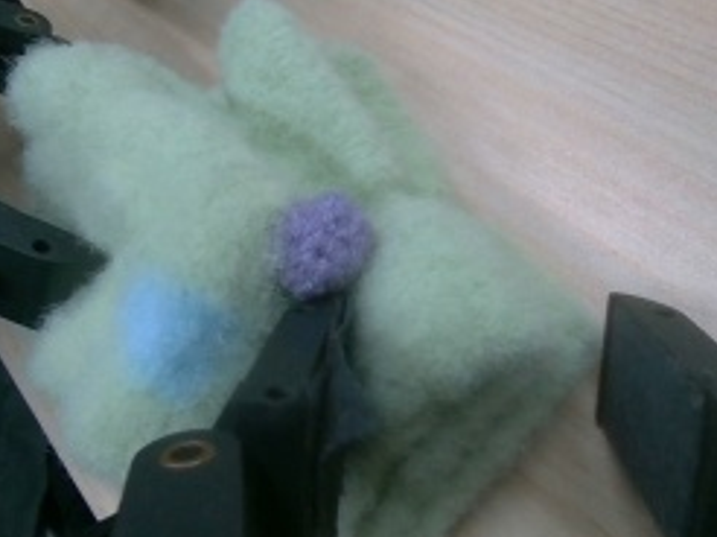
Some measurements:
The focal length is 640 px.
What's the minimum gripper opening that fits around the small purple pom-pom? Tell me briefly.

roughly 0.014 m

